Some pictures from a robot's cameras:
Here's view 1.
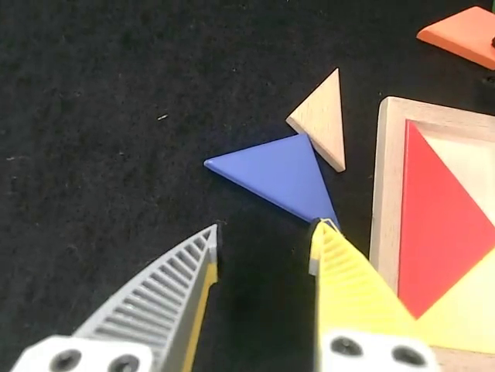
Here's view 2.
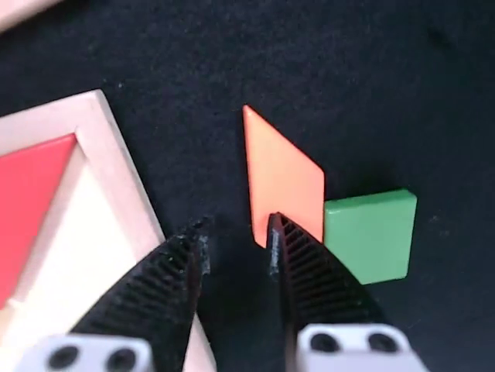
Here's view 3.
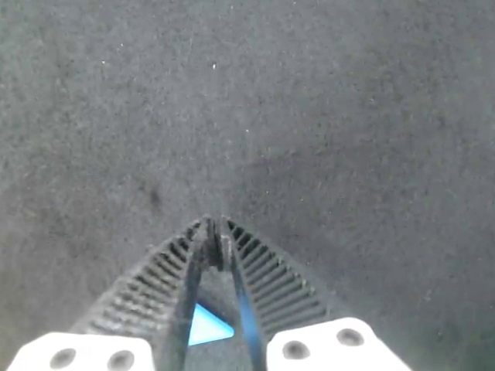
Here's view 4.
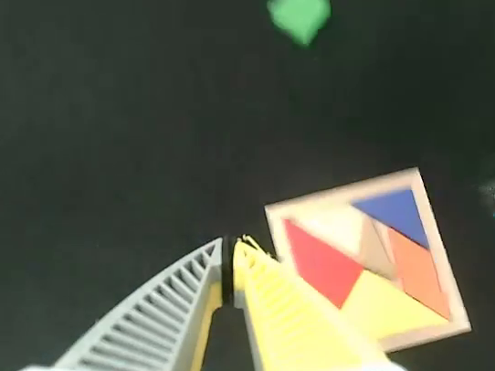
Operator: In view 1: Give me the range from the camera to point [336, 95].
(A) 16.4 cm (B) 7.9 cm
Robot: A
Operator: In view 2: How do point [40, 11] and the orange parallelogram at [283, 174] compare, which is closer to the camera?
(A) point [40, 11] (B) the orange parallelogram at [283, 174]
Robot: A
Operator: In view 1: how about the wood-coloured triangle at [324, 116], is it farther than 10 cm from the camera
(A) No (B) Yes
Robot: B
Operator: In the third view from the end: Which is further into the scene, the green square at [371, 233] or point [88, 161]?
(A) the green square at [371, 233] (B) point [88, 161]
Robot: A
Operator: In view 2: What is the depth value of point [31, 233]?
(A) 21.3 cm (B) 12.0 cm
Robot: B
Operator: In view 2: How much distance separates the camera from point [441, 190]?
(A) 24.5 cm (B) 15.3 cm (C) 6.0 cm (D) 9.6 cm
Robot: B
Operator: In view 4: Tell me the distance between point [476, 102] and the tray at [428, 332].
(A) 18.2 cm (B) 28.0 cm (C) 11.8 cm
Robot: A
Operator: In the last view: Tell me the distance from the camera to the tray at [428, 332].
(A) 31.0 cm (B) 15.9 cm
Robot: A
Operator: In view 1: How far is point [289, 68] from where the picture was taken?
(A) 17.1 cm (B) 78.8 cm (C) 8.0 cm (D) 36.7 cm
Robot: A
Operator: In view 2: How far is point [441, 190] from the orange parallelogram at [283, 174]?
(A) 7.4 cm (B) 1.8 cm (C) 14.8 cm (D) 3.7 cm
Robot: A
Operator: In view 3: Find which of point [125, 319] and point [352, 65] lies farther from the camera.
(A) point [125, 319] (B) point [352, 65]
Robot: B
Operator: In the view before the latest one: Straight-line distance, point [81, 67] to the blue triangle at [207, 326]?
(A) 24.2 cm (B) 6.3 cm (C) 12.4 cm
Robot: C
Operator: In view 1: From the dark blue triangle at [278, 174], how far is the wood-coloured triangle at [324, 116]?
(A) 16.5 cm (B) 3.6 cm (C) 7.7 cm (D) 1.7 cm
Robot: B
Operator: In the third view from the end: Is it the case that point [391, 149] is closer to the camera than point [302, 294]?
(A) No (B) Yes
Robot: A
